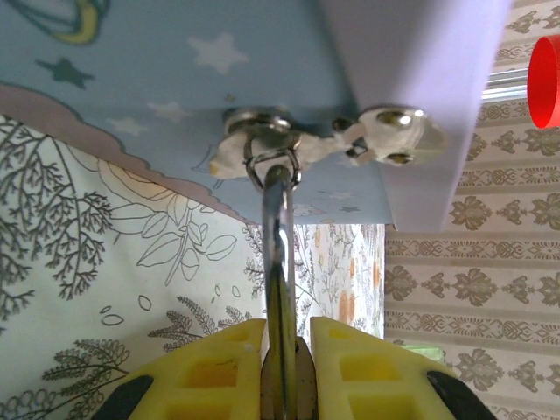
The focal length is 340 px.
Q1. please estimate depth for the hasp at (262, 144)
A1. approximately 5.8 cm

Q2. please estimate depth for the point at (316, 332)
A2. approximately 8.0 cm

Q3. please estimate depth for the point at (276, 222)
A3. approximately 5.8 cm

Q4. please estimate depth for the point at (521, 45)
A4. approximately 58.7 cm

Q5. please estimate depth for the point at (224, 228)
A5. approximately 12.6 cm

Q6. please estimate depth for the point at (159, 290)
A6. approximately 9.4 cm

